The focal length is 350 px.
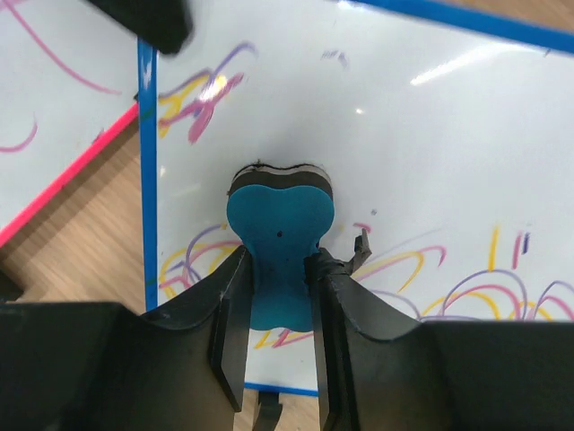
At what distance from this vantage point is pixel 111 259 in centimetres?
23.0

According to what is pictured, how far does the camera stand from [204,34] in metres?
0.11

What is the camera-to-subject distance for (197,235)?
14.9 centimetres

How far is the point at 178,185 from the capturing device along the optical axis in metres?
0.14

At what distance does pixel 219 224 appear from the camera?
14.6 cm

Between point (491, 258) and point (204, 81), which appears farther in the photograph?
point (491, 258)

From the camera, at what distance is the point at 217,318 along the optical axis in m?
0.08

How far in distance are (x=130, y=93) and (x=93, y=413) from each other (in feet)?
0.71

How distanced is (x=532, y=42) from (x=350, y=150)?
0.06 m

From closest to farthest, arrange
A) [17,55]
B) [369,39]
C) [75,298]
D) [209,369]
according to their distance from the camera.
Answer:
1. [209,369]
2. [369,39]
3. [17,55]
4. [75,298]

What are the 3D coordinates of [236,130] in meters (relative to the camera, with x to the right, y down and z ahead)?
(-0.018, -0.030, 0.124)

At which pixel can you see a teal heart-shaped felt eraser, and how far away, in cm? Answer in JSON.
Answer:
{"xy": [280, 220], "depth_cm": 12.6}

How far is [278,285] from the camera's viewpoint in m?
0.14

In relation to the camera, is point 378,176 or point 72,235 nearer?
point 378,176

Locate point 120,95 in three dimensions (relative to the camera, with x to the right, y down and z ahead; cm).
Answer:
(-10.1, -7.2, 20.9)

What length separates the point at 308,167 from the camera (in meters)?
0.13

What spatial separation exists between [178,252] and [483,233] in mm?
129
